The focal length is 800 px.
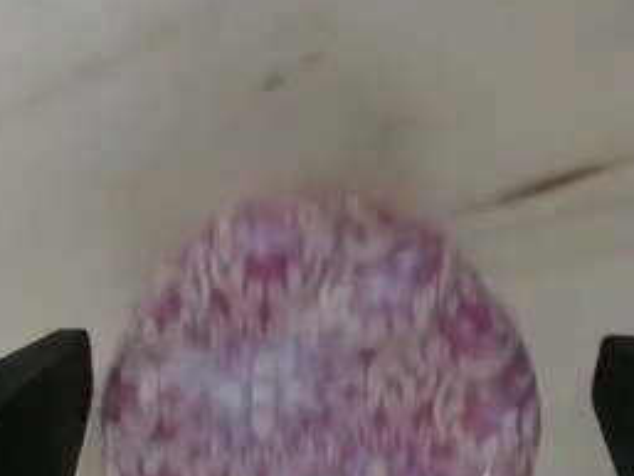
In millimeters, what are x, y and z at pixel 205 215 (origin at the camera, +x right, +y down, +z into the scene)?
(-20, -4, 140)

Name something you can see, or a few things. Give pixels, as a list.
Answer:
- pink disc (319, 403)

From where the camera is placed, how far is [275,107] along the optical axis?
5.37 inches

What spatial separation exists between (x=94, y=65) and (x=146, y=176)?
0.02m

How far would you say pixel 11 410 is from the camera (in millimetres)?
79

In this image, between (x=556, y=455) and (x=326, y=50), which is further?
(x=556, y=455)

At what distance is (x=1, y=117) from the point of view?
13.2 centimetres

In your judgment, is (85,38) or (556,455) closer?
(85,38)

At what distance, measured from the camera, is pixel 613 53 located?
5.52 inches

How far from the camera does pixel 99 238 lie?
13.9 centimetres

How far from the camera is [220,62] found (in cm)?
13.3

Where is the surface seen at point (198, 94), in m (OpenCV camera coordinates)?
(-0.020, -0.024, 0.134)

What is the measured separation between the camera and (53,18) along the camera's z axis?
0.421ft

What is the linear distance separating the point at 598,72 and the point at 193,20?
70mm

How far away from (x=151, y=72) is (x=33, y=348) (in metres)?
0.06

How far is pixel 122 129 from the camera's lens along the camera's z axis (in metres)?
0.13

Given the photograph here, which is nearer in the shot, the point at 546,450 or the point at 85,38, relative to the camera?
the point at 85,38
